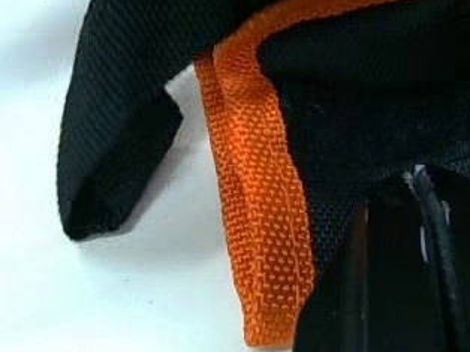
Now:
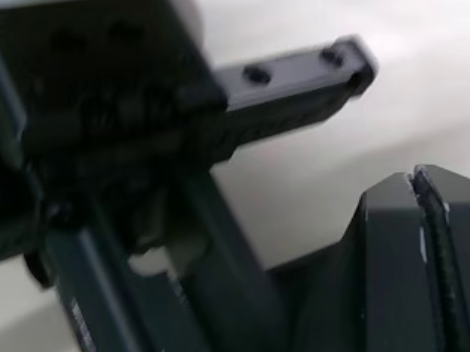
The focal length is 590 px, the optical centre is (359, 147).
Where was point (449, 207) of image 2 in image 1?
on the gripper
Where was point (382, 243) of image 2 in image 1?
on the gripper
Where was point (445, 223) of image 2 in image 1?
on the gripper
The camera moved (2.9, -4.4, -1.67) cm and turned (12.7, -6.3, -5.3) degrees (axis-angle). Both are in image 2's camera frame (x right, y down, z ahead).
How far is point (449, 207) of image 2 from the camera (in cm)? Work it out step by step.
Match in image 1: it moves with the camera, so can't triangulate
Depth by eye ~ 7.3 cm
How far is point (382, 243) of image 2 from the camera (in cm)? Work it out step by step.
Match in image 1: it moves with the camera, so can't triangulate
Depth by eye ~ 6.9 cm
